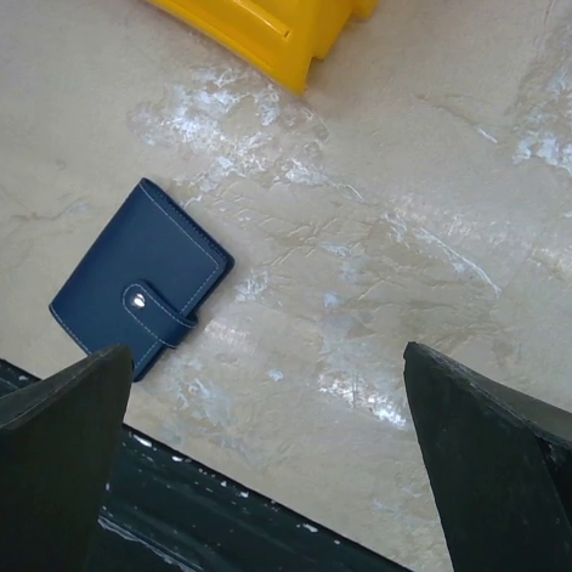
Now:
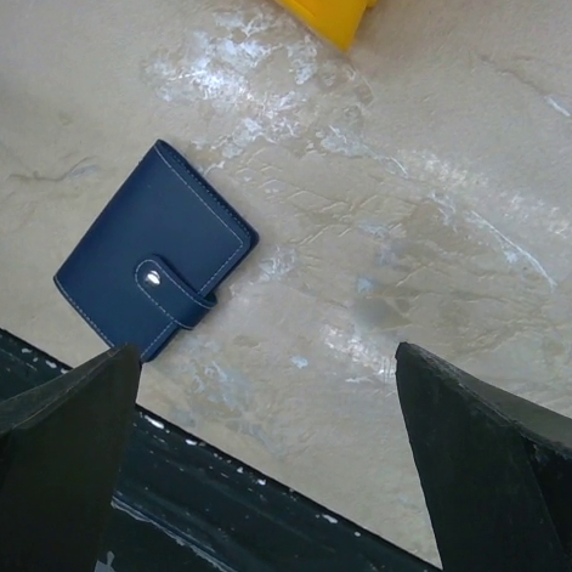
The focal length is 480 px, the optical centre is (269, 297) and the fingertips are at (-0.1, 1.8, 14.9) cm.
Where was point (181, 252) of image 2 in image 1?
[163, 276]
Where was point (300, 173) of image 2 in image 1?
[269, 202]
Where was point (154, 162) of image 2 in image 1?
[139, 197]
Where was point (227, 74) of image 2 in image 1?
[203, 120]
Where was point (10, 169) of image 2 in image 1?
[11, 211]
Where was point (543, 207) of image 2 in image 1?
[482, 221]
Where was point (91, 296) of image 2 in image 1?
[83, 321]
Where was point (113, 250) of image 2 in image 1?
[103, 278]
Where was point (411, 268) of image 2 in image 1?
[371, 283]
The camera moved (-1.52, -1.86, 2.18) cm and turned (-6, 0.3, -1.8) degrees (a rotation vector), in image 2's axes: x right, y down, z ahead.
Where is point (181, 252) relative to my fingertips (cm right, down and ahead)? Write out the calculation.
In image 1: (163, 276)
Lens distortion: small
Without the rotation = (163, 276) rotated by (6, -0.3, 1.8) degrees = (161, 222)
Shift in y = 222 - 252 = -30 px
Pixels from centre = 222 - 297 = -75 px
Depth = (focal length * move down - pixels from centre * move ahead) / shift = (480 * (-1.86) - (-75) * 2.18) / (-30) = (-892.8 - (-163.5)) / (-30) = -729.3 / (-30) = 24.3 cm
Right of the camera = (x - centre x) * depth / focal length = (181 - 269) * 24.3 / 480 = -4.5 cm
Down from the camera = (y - centre y) * depth / focal length = (252 - 297) * 24.3 / 480 = -2.3 cm
Offset = (right, down, depth) - fingertips = (-4.5, -2.3, 24.3) - (-0.1, 1.8, 14.9) = (-4.4, -4.1, 9.4) cm
If I closed now, would that point be between the fingertips? no
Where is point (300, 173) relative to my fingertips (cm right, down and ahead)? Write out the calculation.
In image 1: (269, 202)
Lens distortion: small
Without the rotation = (269, 202) rotated by (6, -0.3, 1.8) degrees = (270, 148)
Shift in x = 270 - 300 = -30 px
Pixels from centre = 270 - 269 = 1 px
Depth = (focal length * move right - pixels from centre * move ahead) / shift = (480 * (-1.52) - 1 * 2.18) / (-30) = (-729.6 - 2.18) / (-30) = -731.78 / (-30) = 24.4 cm
Right of the camera = (x - centre x) * depth / focal length = (300 - 269) * 24.4 / 480 = 1.6 cm
Down from the camera = (y - centre y) * depth / focal length = (173 - 297) * 24.4 / 480 = -6.3 cm
Offset = (right, down, depth) - fingertips = (1.6, -6.3, 24.4) - (-0.1, 1.8, 14.9) = (1.7, -8.1, 9.5) cm
If I closed now, would that point be between the fingertips? no
